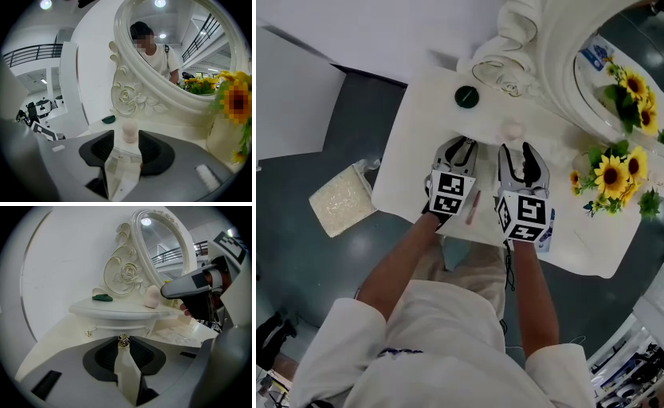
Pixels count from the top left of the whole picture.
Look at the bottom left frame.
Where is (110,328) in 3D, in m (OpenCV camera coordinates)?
(-0.025, 0.038, 0.101)

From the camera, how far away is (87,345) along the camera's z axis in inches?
2.62

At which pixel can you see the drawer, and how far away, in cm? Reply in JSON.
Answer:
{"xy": [112, 329], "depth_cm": 10.2}

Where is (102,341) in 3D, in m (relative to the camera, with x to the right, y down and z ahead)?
(-0.035, 0.054, 0.082)

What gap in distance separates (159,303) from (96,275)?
1.031 ft

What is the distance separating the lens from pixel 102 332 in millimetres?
102

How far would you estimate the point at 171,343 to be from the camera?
13.8 cm

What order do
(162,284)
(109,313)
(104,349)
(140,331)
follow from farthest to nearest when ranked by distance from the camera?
1. (162,284)
2. (140,331)
3. (109,313)
4. (104,349)

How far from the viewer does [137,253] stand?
171 millimetres

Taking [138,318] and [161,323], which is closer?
[138,318]

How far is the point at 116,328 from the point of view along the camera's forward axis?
0.102 metres

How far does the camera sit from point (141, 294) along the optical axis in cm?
23.2

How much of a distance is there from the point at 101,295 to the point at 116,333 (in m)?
0.101

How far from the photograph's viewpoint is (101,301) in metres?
0.127

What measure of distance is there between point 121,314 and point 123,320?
0.016 meters

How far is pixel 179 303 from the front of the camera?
8.49 inches

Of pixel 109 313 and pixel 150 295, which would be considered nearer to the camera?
pixel 109 313

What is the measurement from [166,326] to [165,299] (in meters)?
0.140

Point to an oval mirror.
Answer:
(157, 249)
